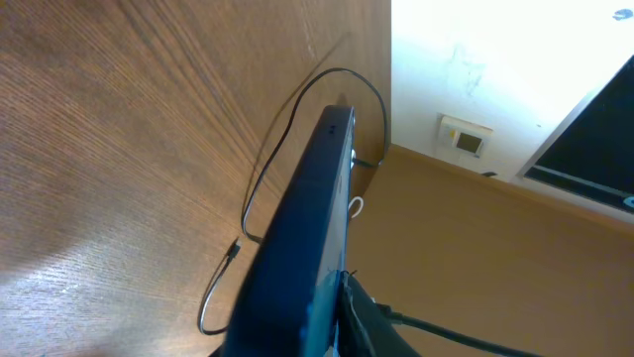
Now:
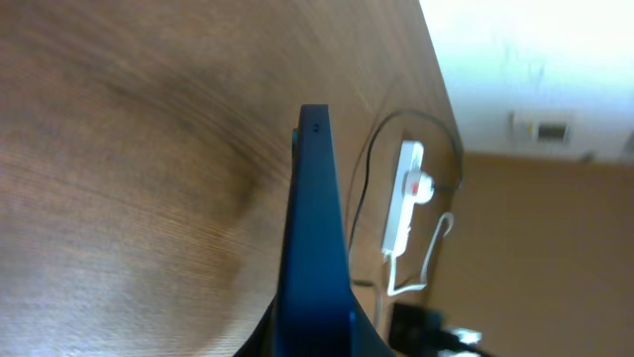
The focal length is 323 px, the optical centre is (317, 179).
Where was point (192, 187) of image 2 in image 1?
[44, 36]
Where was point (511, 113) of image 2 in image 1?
[441, 115]
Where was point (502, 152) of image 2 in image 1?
[422, 152]
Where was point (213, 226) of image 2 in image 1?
[70, 104]
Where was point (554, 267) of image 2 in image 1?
[435, 263]
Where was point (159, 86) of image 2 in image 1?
out of view
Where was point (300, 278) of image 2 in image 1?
on the gripper
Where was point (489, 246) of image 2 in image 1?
[387, 234]
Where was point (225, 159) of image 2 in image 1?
[108, 21]
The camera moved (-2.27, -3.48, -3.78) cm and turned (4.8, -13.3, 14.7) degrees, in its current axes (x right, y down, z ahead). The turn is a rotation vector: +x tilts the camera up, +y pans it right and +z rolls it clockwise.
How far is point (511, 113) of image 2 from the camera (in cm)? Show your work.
Match in image 1: (441, 115)
Lens distortion: small
With the camera's turn undone = (441, 115) rotated by (-4.8, 13.3, -14.7) degrees = (513, 94)
Parallax in y = 94 - 113 = -19 px
Pixels from centre = 94 - 179 = -85 px
Depth = (focal length * move down - pixels from centre * move ahead) / parallax = (323 * (-3.48) - (-85) * (-3.78)) / (-19) = (-1124.04 - 321.3) / (-19) = -1445.34 / (-19) = 76.1 cm
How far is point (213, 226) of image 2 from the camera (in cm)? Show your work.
Match in image 1: (70, 104)
Lens distortion: small
With the camera's turn undone = (70, 104) rotated by (-4.8, 13.3, -14.7) degrees = (167, 187)
Parallax in x = 167 - 213 = -46 px
Pixels from centre = 167 - 317 = -150 px
Depth = (focal length * move right - pixels from centre * move ahead) / parallax = (323 * (-2.27) - (-150) * (-3.78)) / (-46) = (-733.21 - 567) / (-46) = -1300.21 / (-46) = 28.3 cm
